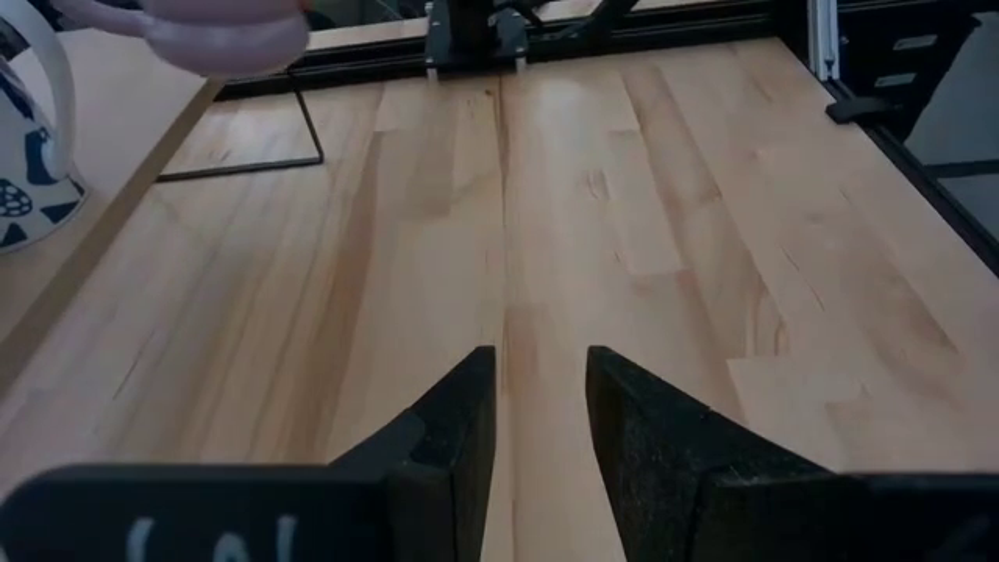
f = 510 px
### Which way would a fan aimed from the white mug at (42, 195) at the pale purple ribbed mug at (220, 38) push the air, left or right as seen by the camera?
right

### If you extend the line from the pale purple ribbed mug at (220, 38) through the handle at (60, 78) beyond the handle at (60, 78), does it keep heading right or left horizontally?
left

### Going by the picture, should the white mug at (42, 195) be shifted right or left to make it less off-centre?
right

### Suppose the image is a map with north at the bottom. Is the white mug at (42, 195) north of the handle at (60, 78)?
yes

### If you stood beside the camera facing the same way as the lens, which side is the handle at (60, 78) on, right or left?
left

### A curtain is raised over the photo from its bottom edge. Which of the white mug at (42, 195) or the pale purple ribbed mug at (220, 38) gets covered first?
the white mug

